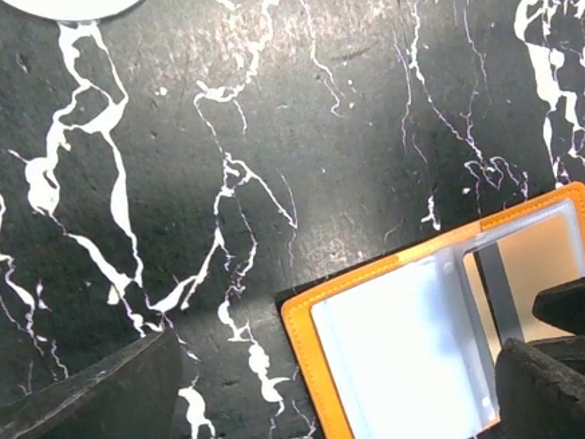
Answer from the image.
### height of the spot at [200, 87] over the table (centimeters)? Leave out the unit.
0.0

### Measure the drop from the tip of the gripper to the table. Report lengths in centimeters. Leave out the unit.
10.5

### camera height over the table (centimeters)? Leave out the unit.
24.2

